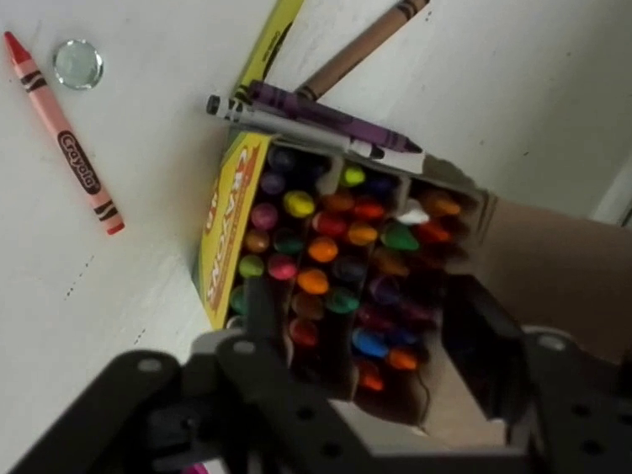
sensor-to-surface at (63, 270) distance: 0.26 m
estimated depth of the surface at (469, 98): 0.30 m
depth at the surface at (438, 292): 0.19 m
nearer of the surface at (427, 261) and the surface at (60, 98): the surface at (427, 261)
